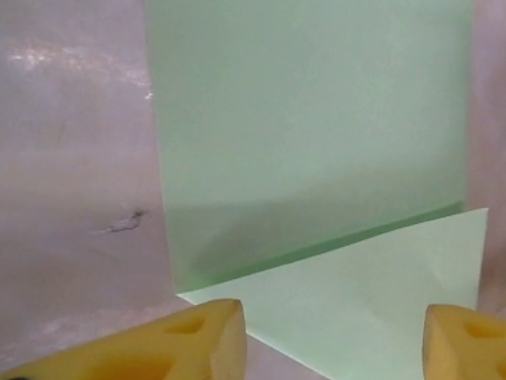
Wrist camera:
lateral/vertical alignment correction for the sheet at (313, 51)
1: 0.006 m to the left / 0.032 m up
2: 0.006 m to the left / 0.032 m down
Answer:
1
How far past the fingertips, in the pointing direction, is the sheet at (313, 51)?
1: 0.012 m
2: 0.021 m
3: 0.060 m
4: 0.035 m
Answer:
3
